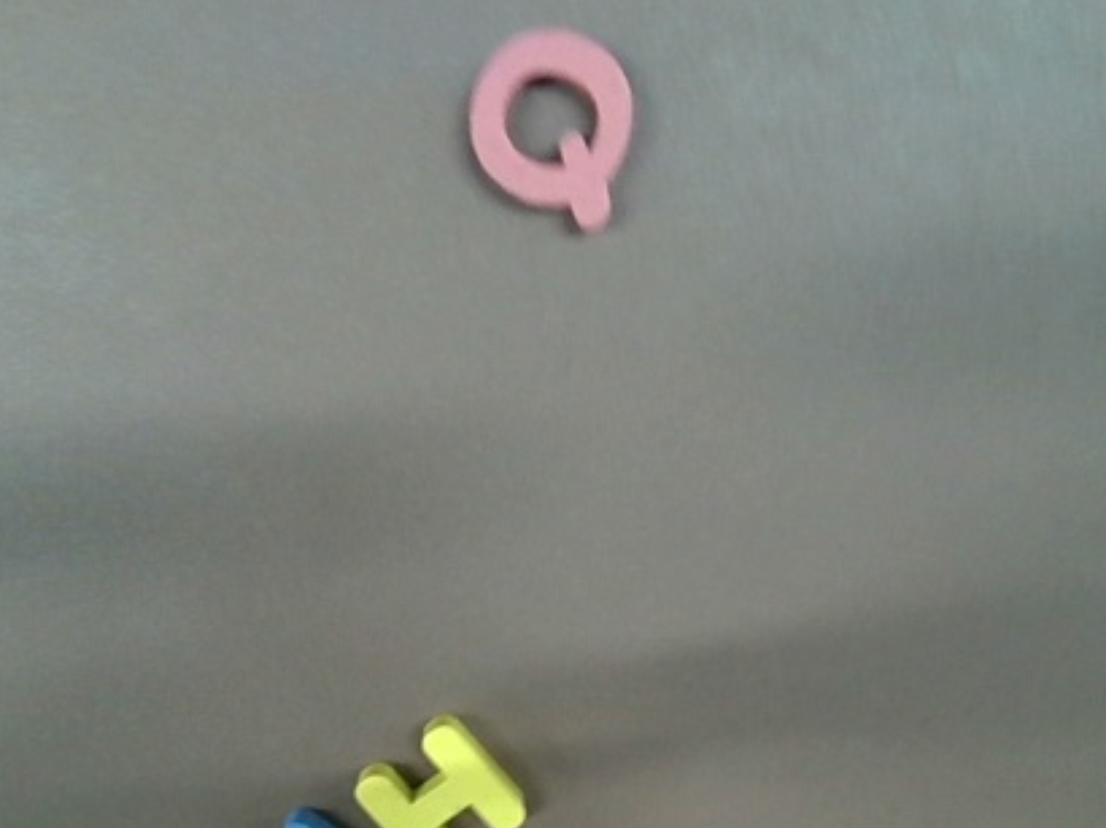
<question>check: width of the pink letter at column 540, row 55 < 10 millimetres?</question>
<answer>no</answer>
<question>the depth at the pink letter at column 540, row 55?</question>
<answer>204 millimetres</answer>
